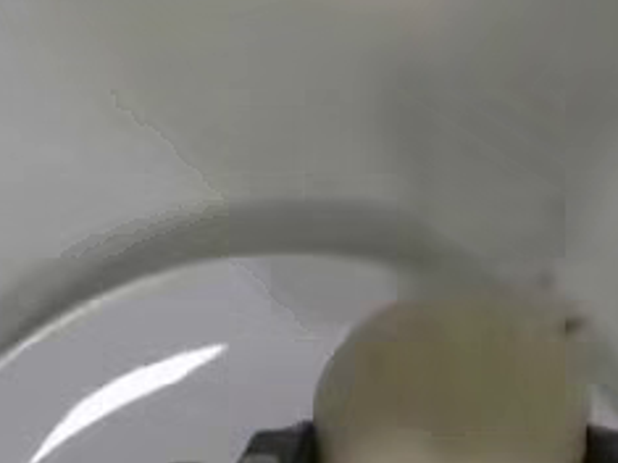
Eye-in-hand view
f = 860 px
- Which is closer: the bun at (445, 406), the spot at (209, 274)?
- The bun at (445, 406)
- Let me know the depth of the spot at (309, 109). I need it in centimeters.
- Approx. 39.4 cm
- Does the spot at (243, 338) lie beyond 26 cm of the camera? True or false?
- True
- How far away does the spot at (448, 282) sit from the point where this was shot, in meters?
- Approx. 0.388 m
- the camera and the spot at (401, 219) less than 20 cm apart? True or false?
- False
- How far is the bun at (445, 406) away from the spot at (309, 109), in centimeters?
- Approx. 21.0 cm
